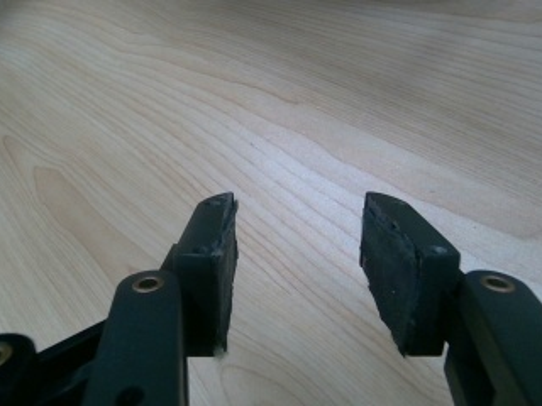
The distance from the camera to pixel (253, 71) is 228 millimetres.
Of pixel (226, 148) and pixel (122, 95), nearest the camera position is pixel (226, 148).
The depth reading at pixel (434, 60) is 188 millimetres.
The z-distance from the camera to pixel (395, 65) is 195 millimetres.
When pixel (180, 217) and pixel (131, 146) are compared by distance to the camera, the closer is pixel (180, 217).
